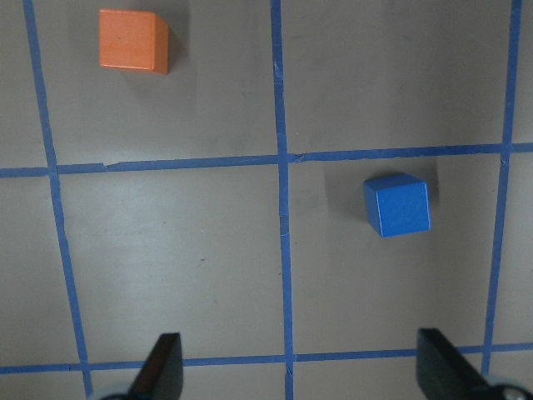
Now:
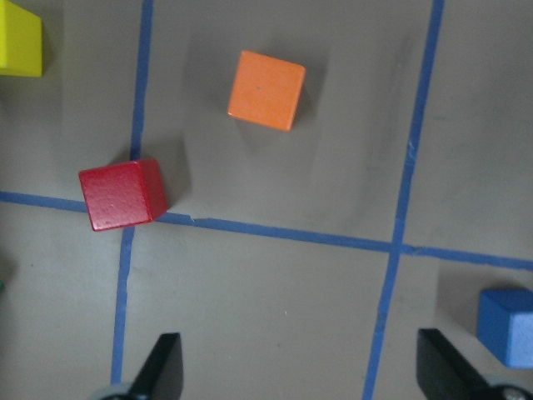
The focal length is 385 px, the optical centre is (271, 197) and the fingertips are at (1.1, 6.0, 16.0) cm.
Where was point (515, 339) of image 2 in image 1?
[383, 212]
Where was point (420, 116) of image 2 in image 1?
[279, 38]
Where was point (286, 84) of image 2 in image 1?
[142, 30]
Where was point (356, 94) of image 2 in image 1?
[219, 30]
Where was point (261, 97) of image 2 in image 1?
[124, 45]
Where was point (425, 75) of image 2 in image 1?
[276, 1]
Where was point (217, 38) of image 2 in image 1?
[89, 4]
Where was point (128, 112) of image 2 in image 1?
[30, 84]
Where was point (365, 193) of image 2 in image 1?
[246, 116]
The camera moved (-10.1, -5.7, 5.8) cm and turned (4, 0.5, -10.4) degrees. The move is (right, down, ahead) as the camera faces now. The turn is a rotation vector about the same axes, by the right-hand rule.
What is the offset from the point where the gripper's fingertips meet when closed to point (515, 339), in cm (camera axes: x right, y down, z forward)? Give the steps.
Match in image 1: (383, 212)
Lens distortion: small
With the camera's turn undone = (383, 212) rotated by (-4, -0.5, 10.4) degrees = (373, 259)
Parallax in x = 373 - 515 = -142 px
Pixels from centre = 373 - 271 = 102 px
Depth = (focal length · move right - pixels from centre · move ahead) / parallax = (385 · (-10.1) - 102 · 5.8) / (-142) = (-3888.5 - 591.6) / (-142) = -4480.1 / (-142) = 31.6 cm
Right of the camera ≈ 20.2 cm
Down from the camera ≈ 11.7 cm
From the fingertips = (right, down, depth) - fingertips = (20.2, 11.7, 31.6) - (1.1, 6.0, 16.0) = (19.1, 5.7, 15.6) cm
Would closing now pinch that exact spot? no
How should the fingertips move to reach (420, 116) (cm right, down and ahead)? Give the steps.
Match in image 1: (279, 38)
Lens distortion: small
With the camera's turn undone = (279, 38) rotated by (-4, -0.5, 10.4) degrees = (301, 72)
Parallax in x = 301 - 420 = -119 px
Pixels from centre = 301 - 271 = 30 px
Depth = (focal length · move right - pixels from centre · move ahead) / parallax = (385 · (-10.1) - 30 · 5.8) / (-119) = (-3888.5 - 174) / (-119) = -4062.5 / (-119) = 34.1 cm
Right of the camera = (x - centre x) · depth / focal length = (420 - 271) · 34.1 / 385 = 13.2 cm
Down from the camera = (y - centre y) · depth / focal length = (116 - 197) · 34.1 / 385 = -7.2 cm
From the fingertips = (right, down, depth) - fingertips = (13.2, -7.2, 34.1) - (1.1, 6.0, 16.0) = (12.1, -13.2, 18.1) cm
Would closing now pinch that exact spot? no
